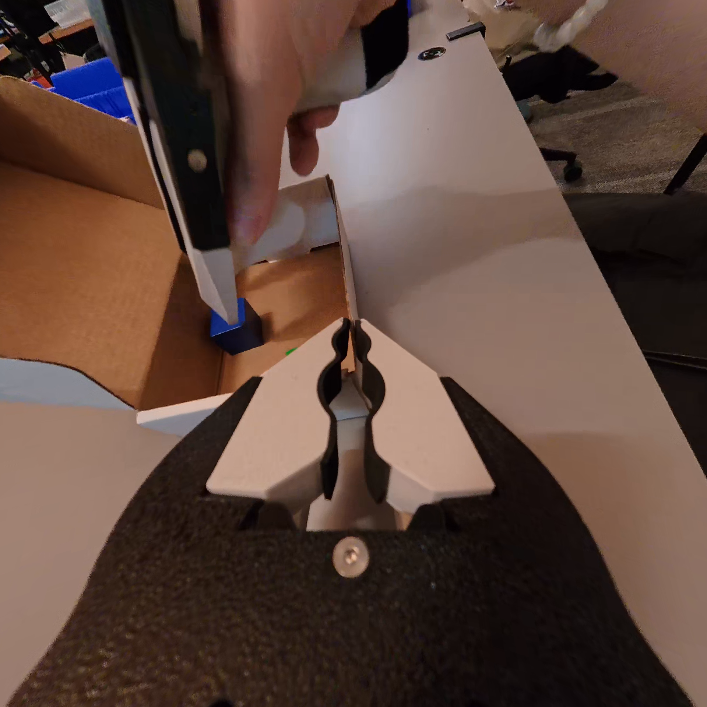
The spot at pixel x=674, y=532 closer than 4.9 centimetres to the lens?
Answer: no
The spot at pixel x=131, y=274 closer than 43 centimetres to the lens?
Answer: yes
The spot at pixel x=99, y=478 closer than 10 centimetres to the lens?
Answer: no
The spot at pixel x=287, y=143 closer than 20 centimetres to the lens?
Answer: no
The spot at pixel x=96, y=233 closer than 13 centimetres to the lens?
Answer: no
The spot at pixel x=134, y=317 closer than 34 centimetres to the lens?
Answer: yes
